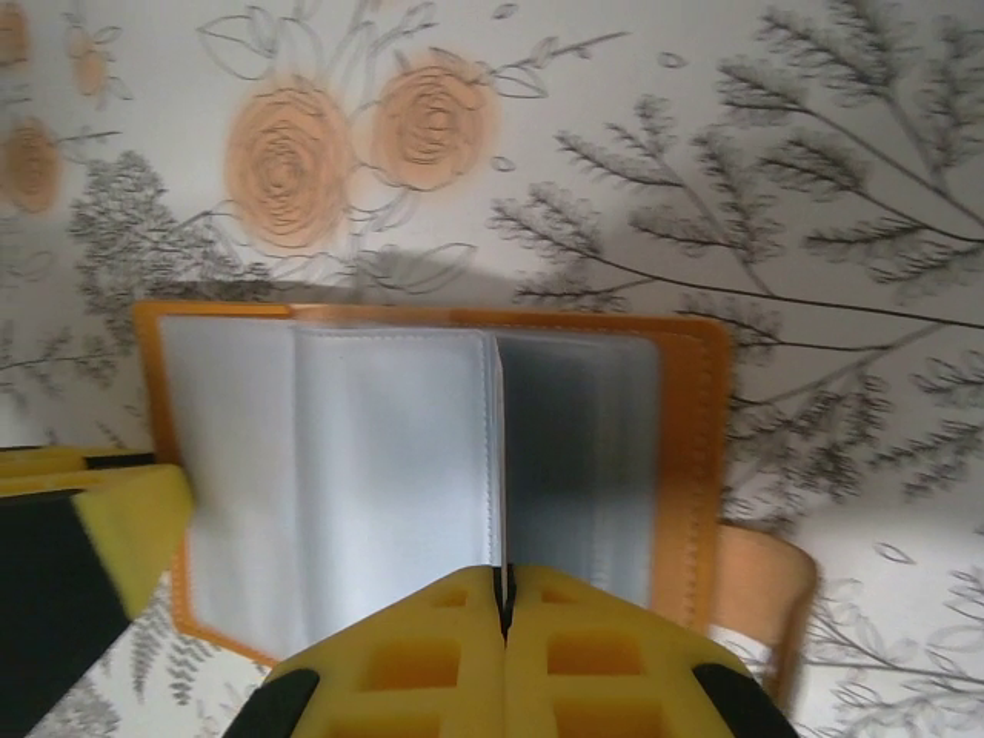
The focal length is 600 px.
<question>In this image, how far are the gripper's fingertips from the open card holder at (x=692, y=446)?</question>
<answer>4.9 cm.</answer>
